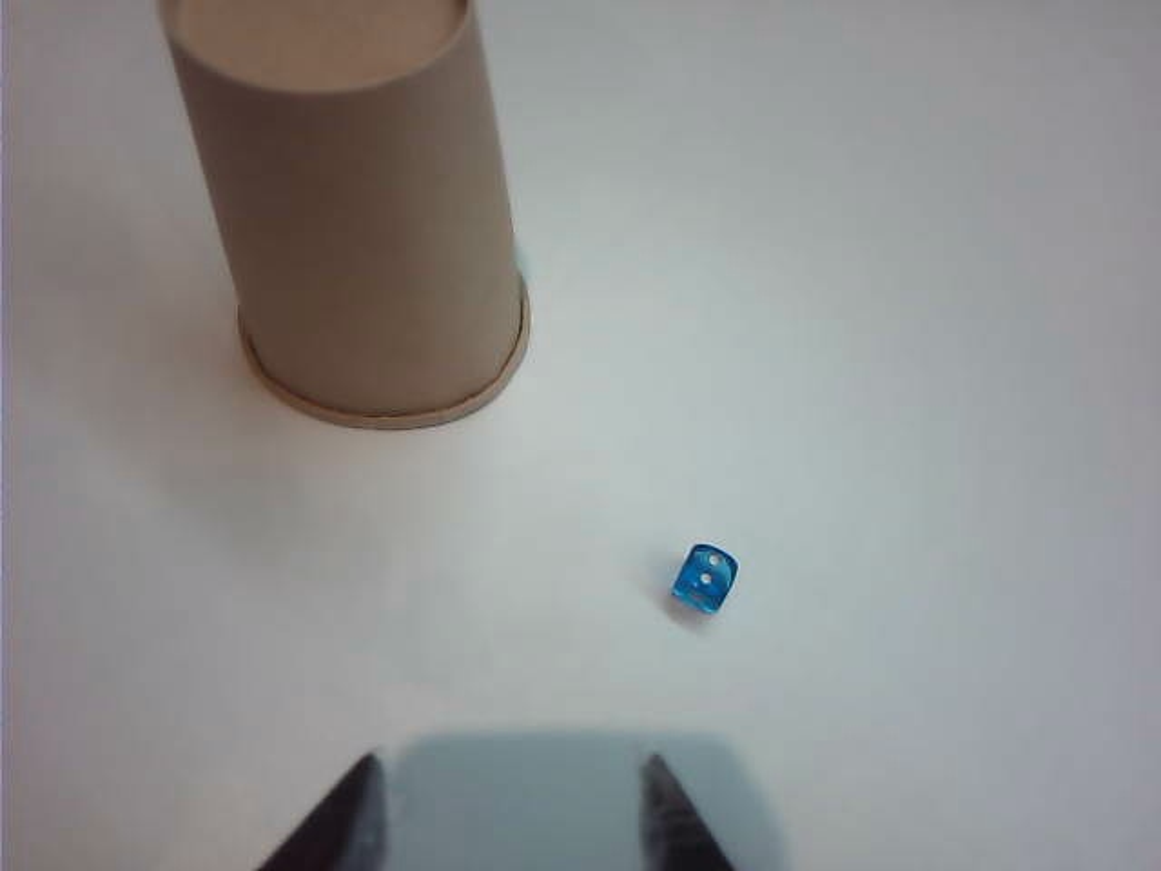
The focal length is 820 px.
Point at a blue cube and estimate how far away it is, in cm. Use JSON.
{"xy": [708, 576], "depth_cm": 18.6}
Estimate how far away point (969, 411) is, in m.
0.229
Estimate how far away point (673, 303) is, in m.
0.236
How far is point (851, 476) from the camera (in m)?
0.215
